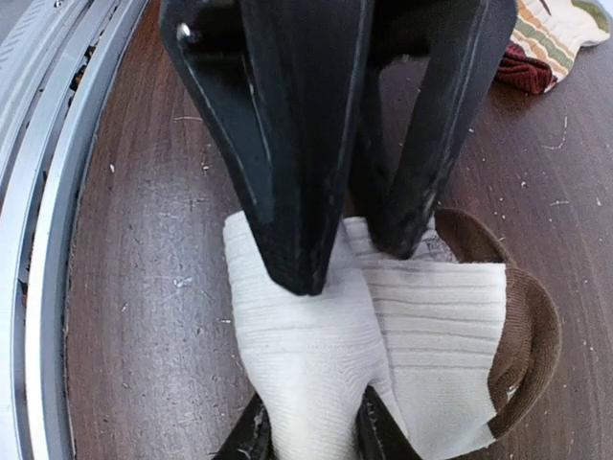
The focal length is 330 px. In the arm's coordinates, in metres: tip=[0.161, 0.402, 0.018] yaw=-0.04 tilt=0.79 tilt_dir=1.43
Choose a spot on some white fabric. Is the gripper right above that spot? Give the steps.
White fabric: at (311, 350)
Going straight down, the gripper lands at: (315, 403)
Error right in the picture: about -0.004 m
Error up in the picture: about 0.018 m
Picture right, in the arm's axes = (cos(yaw), sin(yaw)) = (cos(-0.04), sin(-0.04)) = (0.999, -0.040)
Picture up, in the arm's axes = (-sin(yaw), cos(yaw)) = (0.040, 0.999)
Move = error right * picture right + error up * picture up = -0.004 * (0.999, -0.040) + 0.018 * (0.040, 0.999) = (-0.003, 0.018) m
New position = tip + move = (0.161, 0.402) + (-0.003, 0.018) = (0.158, 0.420) m
Distance to move = sqrt((-0.003)^2 + 0.018^2) = 0.018 m
Lined up (within 0.02 m)? 0.018 < 0.02, so yes
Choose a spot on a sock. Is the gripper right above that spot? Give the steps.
Sock: at (552, 28)
Going straight down, the gripper lands at: (315, 403)
Error right in the picture: about 0.227 m
Error up in the picture: about 0.262 m
Picture right, in the arm's axes = (cos(yaw), sin(yaw)) = (cos(-0.04), sin(-0.04)) = (0.999, -0.040)
Picture up, in the arm's axes = (-sin(yaw), cos(yaw)) = (0.040, 0.999)
Move = error right * picture right + error up * picture up = 0.227 * (0.999, -0.040) + 0.262 * (0.040, 0.999) = (0.237, 0.253) m
New position = tip + move = (0.161, 0.402) + (0.237, 0.253) = (0.398, 0.655) m
Distance to move = sqrt(0.237^2 + 0.253^2) = 0.347 m
Lined up (within 0.02 m)? 0.347 >= 0.02, so no
